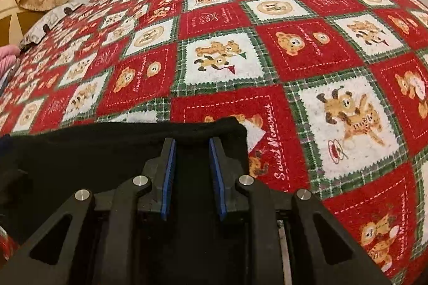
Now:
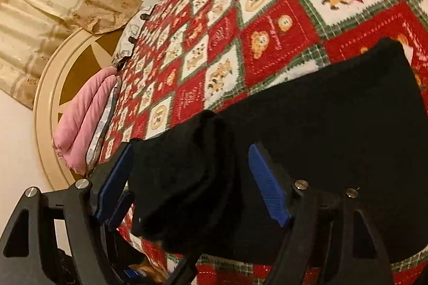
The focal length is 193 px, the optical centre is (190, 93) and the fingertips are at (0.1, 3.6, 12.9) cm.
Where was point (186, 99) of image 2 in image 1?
[52, 107]
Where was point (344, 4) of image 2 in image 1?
[214, 69]
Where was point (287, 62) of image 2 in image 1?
[134, 105]
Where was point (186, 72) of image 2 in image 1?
[64, 81]
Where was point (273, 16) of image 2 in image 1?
[149, 58]
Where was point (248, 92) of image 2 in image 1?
[95, 120]
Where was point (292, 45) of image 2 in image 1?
[146, 91]
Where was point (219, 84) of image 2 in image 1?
[80, 104]
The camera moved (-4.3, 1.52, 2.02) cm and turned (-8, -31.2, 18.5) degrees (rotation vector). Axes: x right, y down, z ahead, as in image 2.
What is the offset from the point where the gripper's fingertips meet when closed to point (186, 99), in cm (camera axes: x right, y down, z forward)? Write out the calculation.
In image 1: (52, 107)
Lens distortion: too large to triangulate
Depth by eye ≈ 32.0 cm
Right of the camera = (x − centre x) × depth ÷ focal length = (186 − 190) × 32.0 ÷ 193 = -0.7 cm
Down from the camera = (y − centre y) × depth ÷ focal length = (99 − 93) × 32.0 ÷ 193 = 1.0 cm
Offset = (right, down, depth) − fingertips = (-0.7, 1.0, 32.0) − (0.1, 3.6, 12.9) = (-0.8, -2.6, 19.1) cm
Between the fingers? no
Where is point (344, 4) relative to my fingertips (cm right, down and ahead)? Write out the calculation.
In image 1: (214, 69)
Lens distortion: too large to triangulate
Depth by eye ≈ 11.8 cm
Right of the camera ≈ 14.1 cm
Down from the camera ≈ -8.1 cm
Offset = (right, down, depth) − fingertips = (14.1, -8.1, 11.8) − (0.1, 3.6, 12.9) = (14.0, -11.7, -1.1) cm
Between the fingers? no
